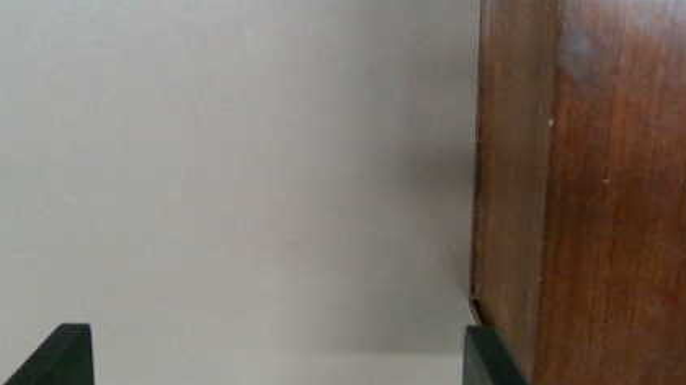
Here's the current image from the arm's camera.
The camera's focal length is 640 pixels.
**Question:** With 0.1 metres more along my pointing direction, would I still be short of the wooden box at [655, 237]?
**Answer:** Yes

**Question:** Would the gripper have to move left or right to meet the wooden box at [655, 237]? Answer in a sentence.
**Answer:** Aligning the TCP with the wooden box at [655, 237] requires a shift to the right.

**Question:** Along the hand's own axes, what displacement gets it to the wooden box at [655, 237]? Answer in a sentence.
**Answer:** The fingertips will meet the wooden box at [655, 237] after a gripper-frame move of 0.227 metres right, 0.033 metres down and 0.237 metres forward.

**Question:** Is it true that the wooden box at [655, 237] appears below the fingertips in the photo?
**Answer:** No.

